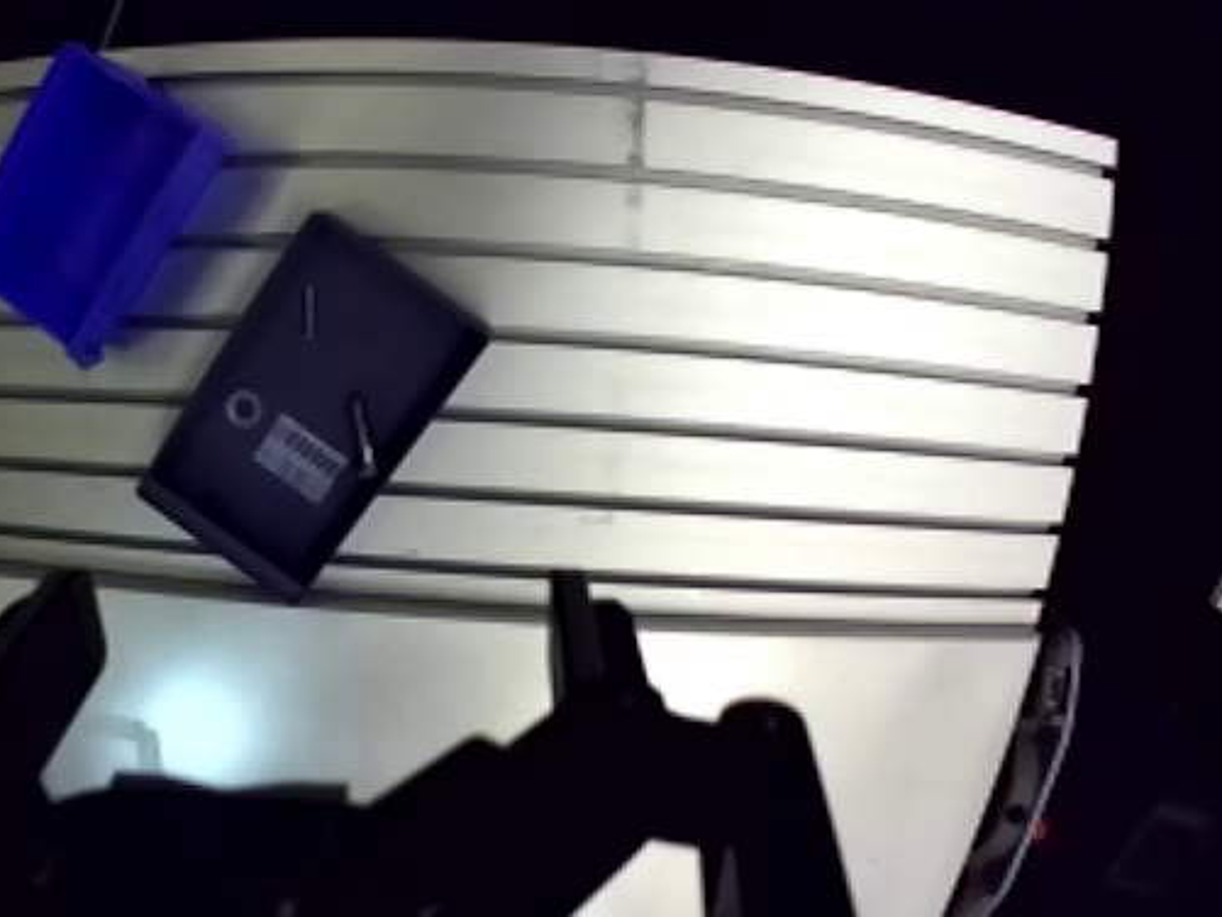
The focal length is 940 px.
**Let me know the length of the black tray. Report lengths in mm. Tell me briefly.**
It measures roughly 209 mm.

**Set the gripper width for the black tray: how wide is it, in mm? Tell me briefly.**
129 mm

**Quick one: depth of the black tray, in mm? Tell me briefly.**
About 576 mm.

